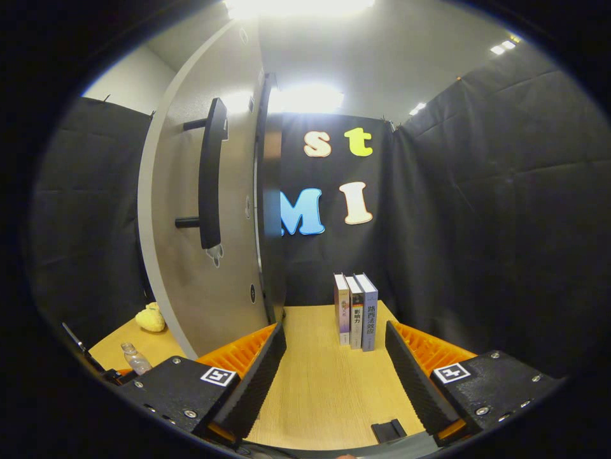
distance from the surface at (x=319, y=141) to the surface at (x=439, y=125) is roughly 76.0 centimetres
The Euclidean distance from the surface at (x=224, y=359) to the surface at (x=364, y=141) measures 146.8 centimetres.
Subtracting the depth of the surface at (x=224, y=359) from that of the surface at (x=319, y=141) gives 114.9 centimetres.
Checking the surface at (x=439, y=125) against the surface at (x=363, y=162), the one with less depth is the surface at (x=439, y=125).
